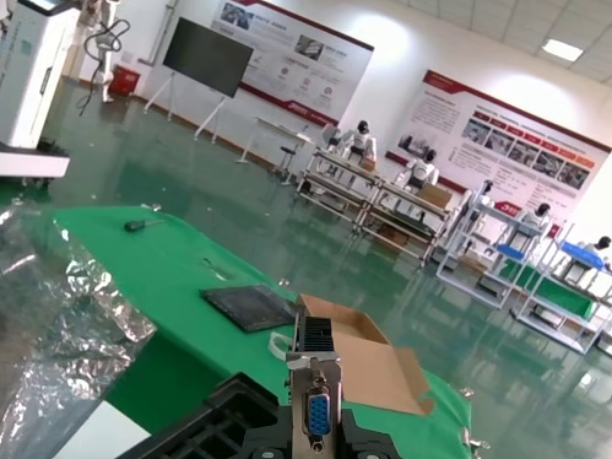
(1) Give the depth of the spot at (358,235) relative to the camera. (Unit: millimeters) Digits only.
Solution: 6906
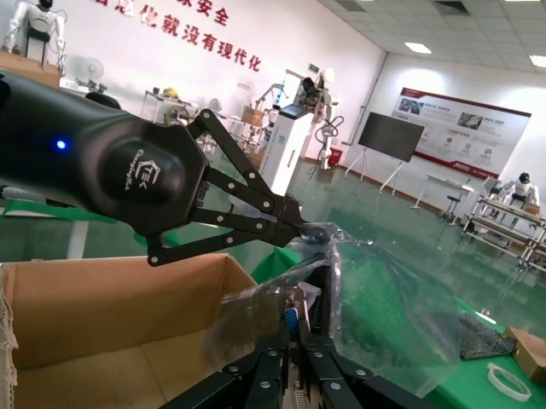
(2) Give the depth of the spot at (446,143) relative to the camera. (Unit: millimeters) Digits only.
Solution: 7259
